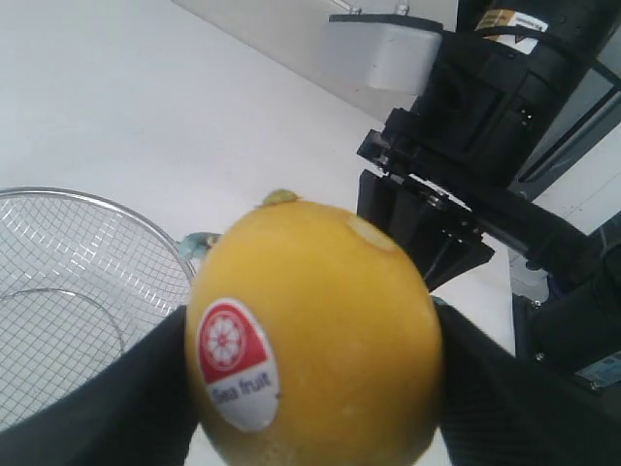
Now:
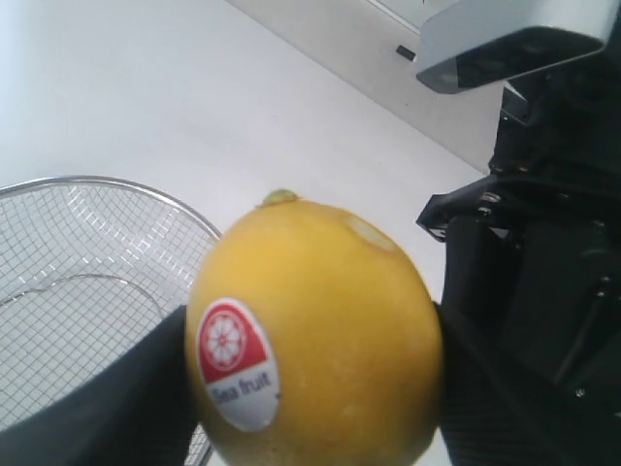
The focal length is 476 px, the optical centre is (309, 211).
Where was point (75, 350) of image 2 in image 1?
[23, 369]
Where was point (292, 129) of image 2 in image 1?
[241, 123]
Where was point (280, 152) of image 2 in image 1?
[230, 148]
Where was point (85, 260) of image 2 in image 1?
[28, 275]
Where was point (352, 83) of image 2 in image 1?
[300, 72]
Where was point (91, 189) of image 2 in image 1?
[26, 201]
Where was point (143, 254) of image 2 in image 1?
[89, 264]
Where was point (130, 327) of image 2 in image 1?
[81, 339]
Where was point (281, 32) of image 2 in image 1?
[224, 25]
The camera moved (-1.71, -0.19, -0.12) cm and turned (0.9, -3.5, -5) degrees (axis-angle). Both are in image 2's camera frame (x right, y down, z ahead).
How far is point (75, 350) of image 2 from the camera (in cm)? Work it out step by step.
In image 1: (23, 369)
Lens distortion: small
Without the rotation = (23, 369) rotated by (-0.9, 3.5, 5) degrees = (48, 348)
Shift in x = 48 − 75 = -27 px
Pixels from centre = 48 − 309 = -261 px
Depth = (focal length × move right − pixels from centre × move ahead) / shift = (476 × (-1.71) − (-261) × (-0.12)) / (-27) = (-813.96 − 31.32) / (-27) = -845.28 / (-27) = 31.3 cm
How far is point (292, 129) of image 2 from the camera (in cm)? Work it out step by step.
In image 1: (241, 123)
Lens distortion: small
Without the rotation = (241, 123) rotated by (-0.9, 3.5, 5) degrees = (278, 127)
Shift in x = 278 − 292 = -14 px
Pixels from centre = 278 − 309 = -31 px
Depth = (focal length × move right − pixels from centre × move ahead) / shift = (476 × (-1.71) − (-31) × (-0.12)) / (-14) = (-813.96 − 3.72) / (-14) = -817.68 / (-14) = 58.4 cm
